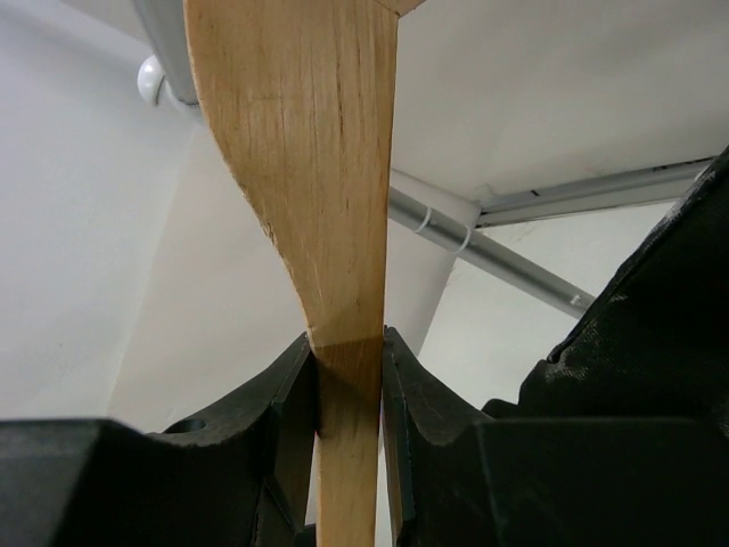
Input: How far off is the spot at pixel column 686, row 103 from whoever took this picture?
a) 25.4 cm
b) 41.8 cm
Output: b
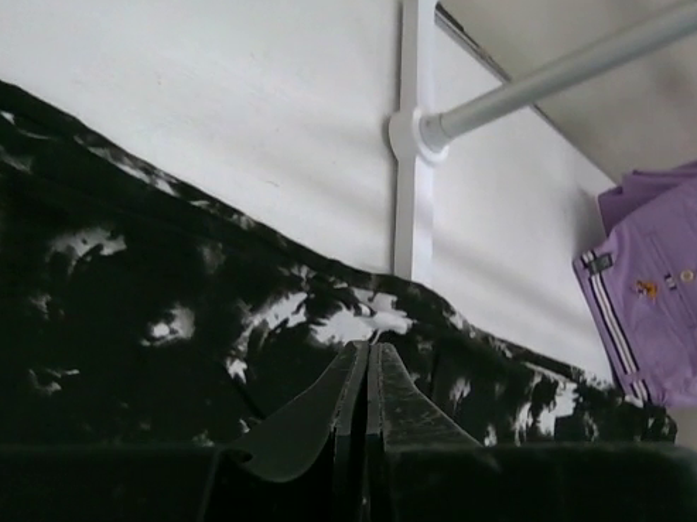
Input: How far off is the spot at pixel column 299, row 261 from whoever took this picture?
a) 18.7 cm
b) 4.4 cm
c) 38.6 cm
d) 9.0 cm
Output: c
